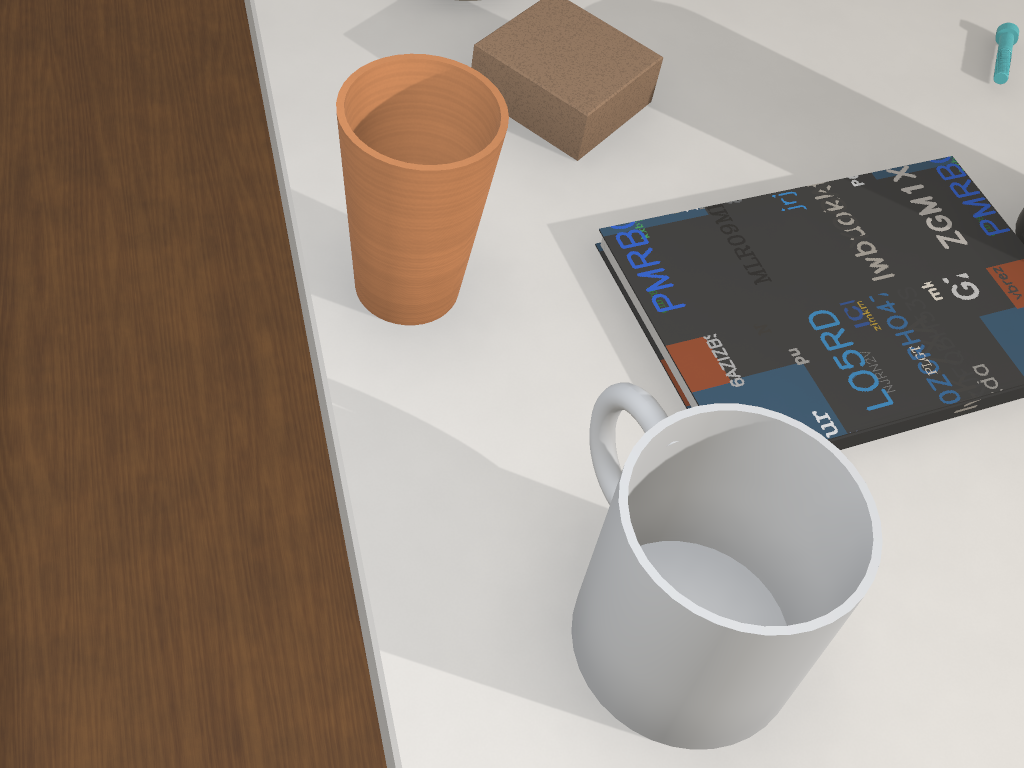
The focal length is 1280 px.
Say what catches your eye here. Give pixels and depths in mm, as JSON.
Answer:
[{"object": "mug", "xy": [729, 550], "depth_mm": 499}, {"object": "book", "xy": [835, 300], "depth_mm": 582}]

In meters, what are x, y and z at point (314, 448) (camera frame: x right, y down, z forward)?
(-0.239, 0.078, 1.549)

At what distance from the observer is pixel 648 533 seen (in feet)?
1.62

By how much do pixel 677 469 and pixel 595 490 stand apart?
0.07 m

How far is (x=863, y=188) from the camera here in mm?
630

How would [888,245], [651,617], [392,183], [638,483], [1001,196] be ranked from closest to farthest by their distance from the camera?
[651,617] → [638,483] → [392,183] → [888,245] → [1001,196]

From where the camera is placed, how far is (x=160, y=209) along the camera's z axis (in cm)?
175.0

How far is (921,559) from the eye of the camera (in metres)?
0.52

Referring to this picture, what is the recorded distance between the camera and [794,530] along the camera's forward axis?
46.4 cm

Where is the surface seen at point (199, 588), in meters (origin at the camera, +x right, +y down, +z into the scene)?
(-0.347, 0.227, 1.420)

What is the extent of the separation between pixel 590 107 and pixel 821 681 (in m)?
0.29

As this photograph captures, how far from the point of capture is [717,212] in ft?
1.99

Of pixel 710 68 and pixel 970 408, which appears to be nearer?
pixel 970 408

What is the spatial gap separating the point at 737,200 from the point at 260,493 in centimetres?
100.0

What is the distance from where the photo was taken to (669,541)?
19.78 inches

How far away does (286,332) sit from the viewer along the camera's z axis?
1650mm

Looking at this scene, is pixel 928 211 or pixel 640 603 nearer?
pixel 640 603

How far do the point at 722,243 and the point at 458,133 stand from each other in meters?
0.14
